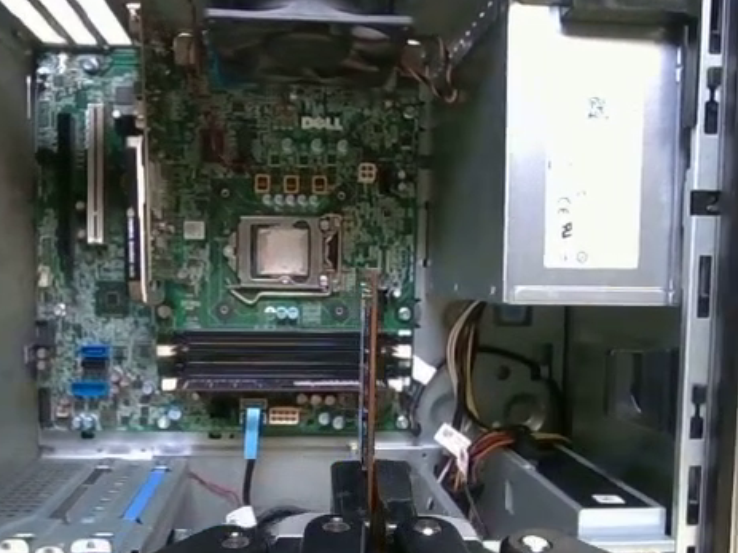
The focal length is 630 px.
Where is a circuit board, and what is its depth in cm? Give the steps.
Pixel: (282, 187)
Edge pixels: (38, 236), (415, 248)
Span in the image = sqrt((415 - 38)^2 + (248 - 236)^2) = 377 px
Real span: about 24.4 cm
Distance from the camera = focal length * real span / span in the image = 630 * 24.4 / 377 = 40.8 cm
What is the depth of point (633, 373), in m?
0.282
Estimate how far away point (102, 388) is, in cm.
40.7
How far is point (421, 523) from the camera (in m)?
0.122
